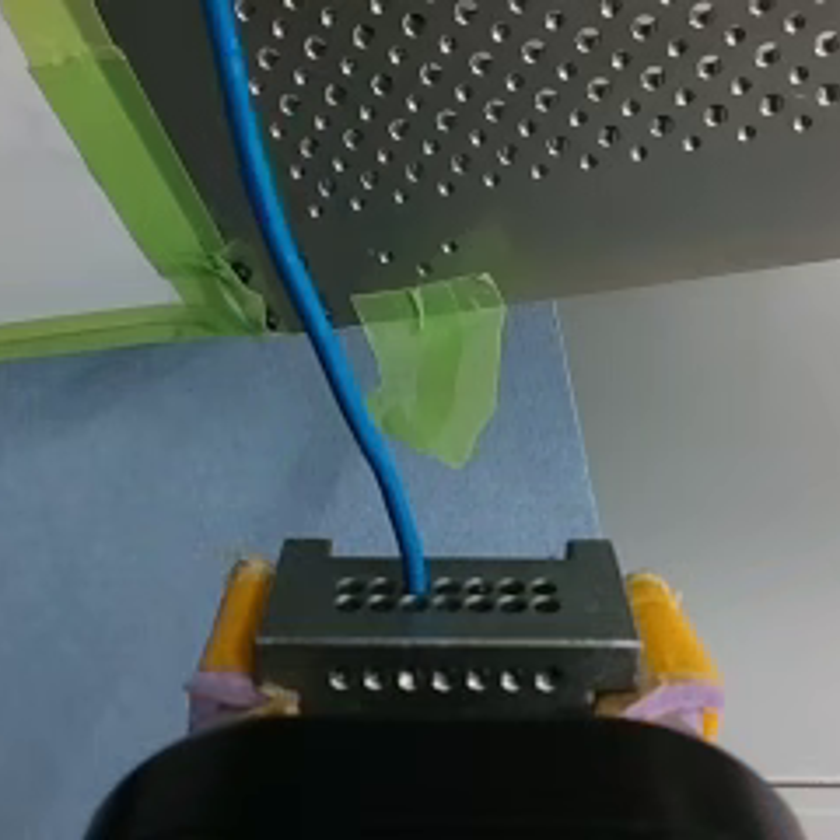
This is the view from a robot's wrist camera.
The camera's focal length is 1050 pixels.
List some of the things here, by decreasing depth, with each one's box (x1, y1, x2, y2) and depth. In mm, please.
green tape: [354, 276, 508, 466]; 508 mm
green tape: [0, 0, 266, 332]; 430 mm

